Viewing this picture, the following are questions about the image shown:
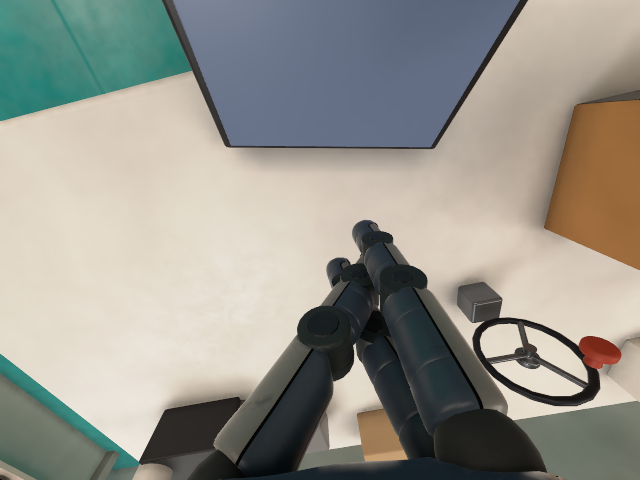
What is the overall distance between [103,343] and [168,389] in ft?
0.57

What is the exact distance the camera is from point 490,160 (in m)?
0.32

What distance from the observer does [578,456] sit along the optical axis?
1719 millimetres

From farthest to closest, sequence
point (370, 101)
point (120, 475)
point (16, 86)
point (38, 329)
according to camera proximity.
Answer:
1. point (120, 475)
2. point (16, 86)
3. point (38, 329)
4. point (370, 101)

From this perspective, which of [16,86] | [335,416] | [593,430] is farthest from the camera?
[593,430]

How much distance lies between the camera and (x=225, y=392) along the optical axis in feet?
1.76

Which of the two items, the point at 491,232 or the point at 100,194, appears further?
the point at 491,232

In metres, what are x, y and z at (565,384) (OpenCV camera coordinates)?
(0.625, 0.368, 0.583)

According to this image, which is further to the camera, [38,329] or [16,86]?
[16,86]

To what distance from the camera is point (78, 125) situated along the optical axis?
28.3cm

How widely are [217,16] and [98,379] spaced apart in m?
0.70

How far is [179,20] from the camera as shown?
0.17m

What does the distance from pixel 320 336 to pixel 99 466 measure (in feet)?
11.21

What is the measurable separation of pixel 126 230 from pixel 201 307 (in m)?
0.17

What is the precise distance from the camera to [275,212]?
34.5 cm

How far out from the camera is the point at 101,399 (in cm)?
52.9

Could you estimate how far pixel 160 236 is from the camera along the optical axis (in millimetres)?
354

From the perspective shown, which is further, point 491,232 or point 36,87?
point 36,87

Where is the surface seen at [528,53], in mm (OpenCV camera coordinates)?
(246, -220, 270)

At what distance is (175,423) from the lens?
1.702 ft

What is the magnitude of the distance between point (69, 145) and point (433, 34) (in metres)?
0.42

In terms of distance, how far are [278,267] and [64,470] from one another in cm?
301.8

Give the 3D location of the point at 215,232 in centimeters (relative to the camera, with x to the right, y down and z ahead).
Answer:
(-16.2, -1.2, 35.5)
